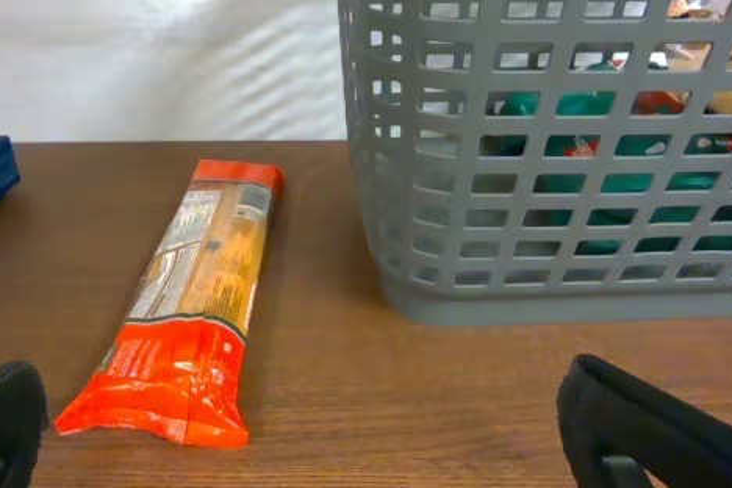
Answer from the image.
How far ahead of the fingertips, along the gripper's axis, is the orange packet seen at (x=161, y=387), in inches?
4.9 in.
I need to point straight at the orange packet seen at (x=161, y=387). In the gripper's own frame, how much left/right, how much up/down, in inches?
Left by 3.1 in and down by 5.0 in.
